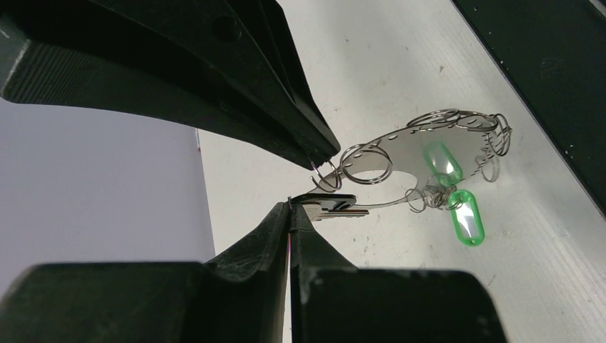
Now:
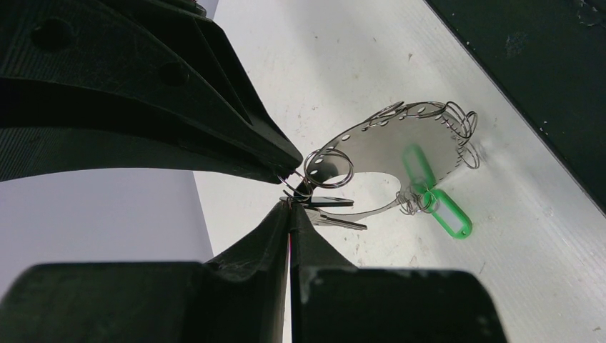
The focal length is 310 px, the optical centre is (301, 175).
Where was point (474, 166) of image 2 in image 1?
[491, 179]
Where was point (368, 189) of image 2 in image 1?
[384, 191]
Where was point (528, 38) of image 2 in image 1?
[564, 63]
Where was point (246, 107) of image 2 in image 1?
moved
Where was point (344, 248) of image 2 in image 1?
[351, 249]
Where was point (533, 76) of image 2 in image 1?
[564, 101]
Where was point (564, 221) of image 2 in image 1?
[579, 242]
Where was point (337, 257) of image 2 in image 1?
on the gripper
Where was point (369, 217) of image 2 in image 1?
[382, 220]
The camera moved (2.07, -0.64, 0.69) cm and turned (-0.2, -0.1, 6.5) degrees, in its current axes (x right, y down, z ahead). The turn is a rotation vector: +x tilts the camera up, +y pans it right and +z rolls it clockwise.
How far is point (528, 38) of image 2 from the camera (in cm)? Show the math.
In image 1: (564, 63)
Lens distortion: small
With the camera's turn undone = (564, 63) rotated by (0.2, 0.1, -6.5) degrees = (551, 32)
Disparity in x = 551 - 528 = 23 px
Pixels from centre = 551 - 301 = 250 px
Depth = (focal length × move right - pixels from centre × move ahead) / disparity = (310 × 2.07 - 250 × 0.69) / 23 = (641.7 - 172.5) / 23 = 469.2 / 23 = 20.4 cm
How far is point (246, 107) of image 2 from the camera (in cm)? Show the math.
In image 1: it moved, so can't triangulate
Depth ≈ 13.3 cm
